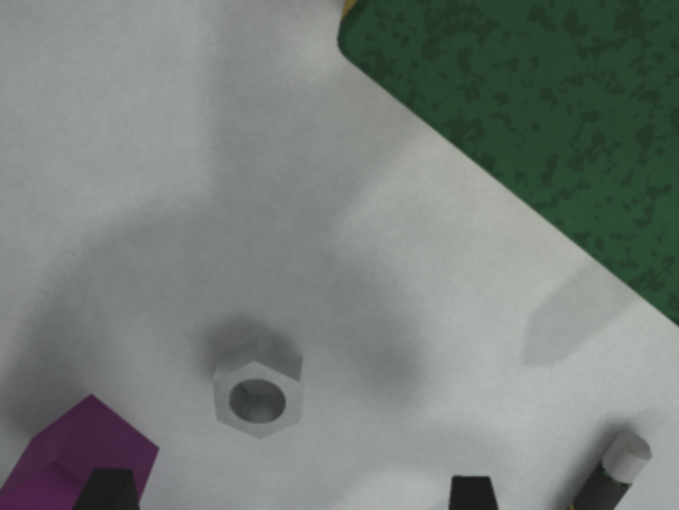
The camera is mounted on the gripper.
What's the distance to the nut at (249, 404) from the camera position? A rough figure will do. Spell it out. fourteen centimetres
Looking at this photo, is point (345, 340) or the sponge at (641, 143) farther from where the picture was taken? point (345, 340)
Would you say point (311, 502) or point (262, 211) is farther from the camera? point (311, 502)
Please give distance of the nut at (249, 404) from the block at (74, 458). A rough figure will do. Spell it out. three centimetres
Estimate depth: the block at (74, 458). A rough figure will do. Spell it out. thirteen centimetres
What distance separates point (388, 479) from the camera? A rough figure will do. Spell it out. fifteen centimetres
